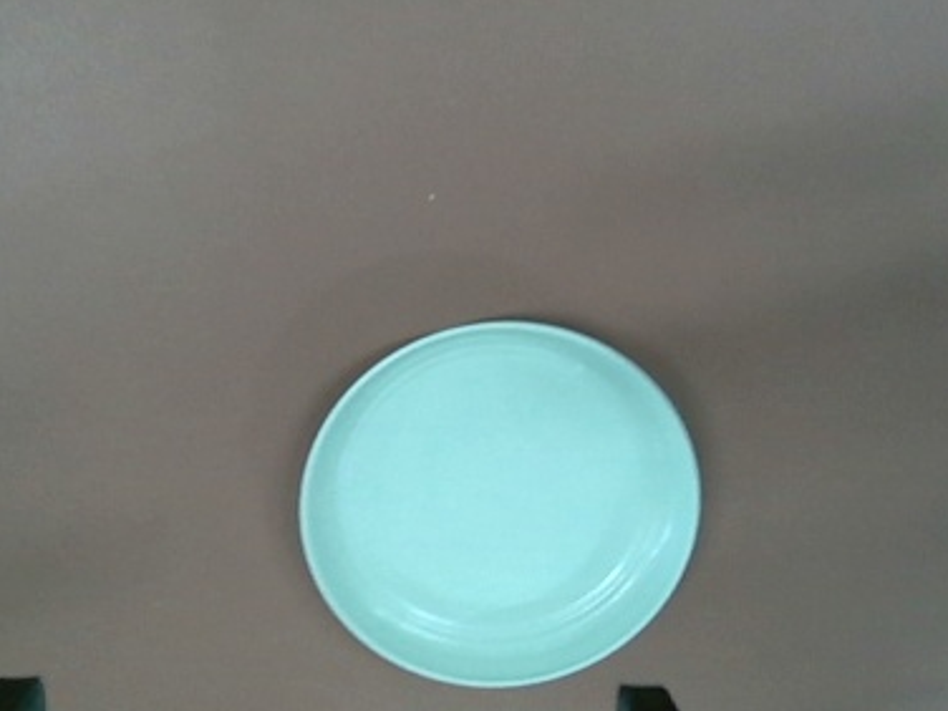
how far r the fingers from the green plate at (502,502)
13.6 in
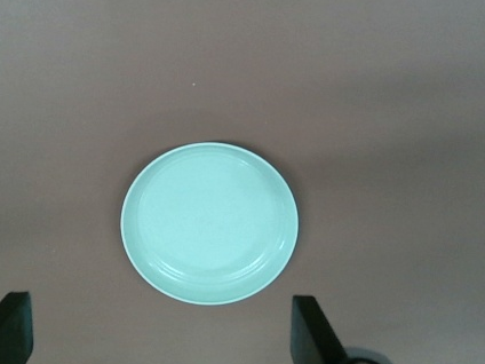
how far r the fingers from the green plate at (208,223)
13.9 in
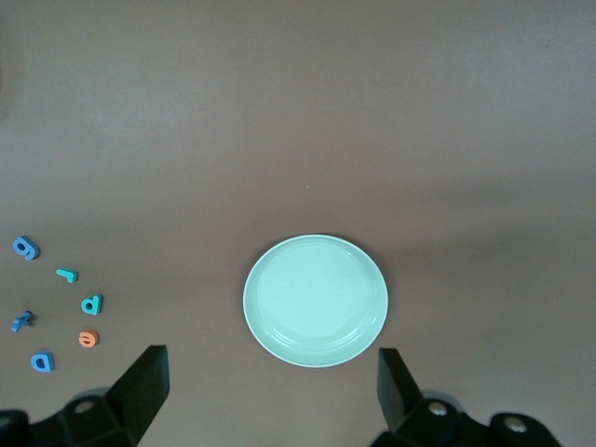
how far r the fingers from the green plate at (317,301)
13.9 in
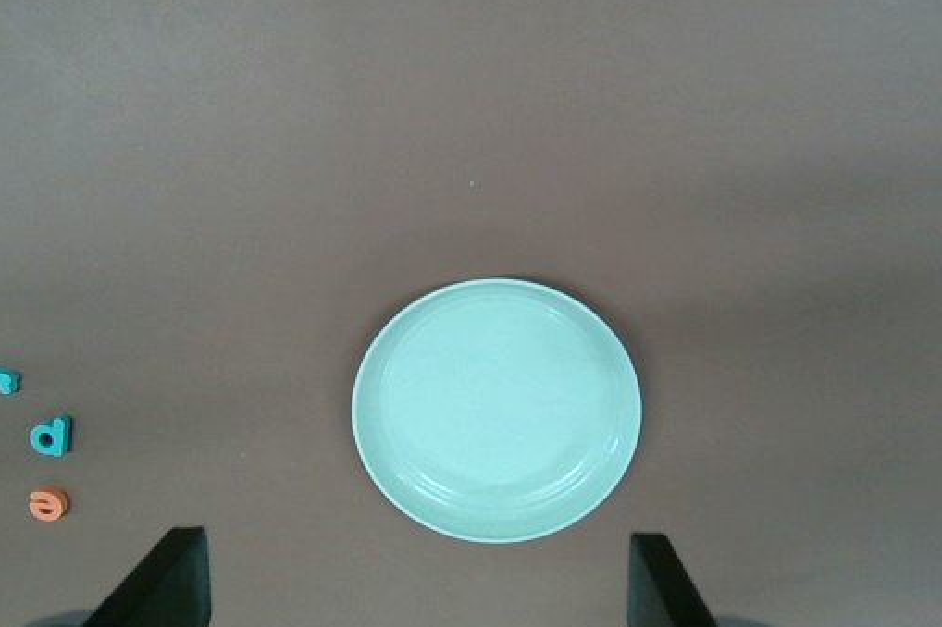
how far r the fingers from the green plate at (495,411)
13.7 in
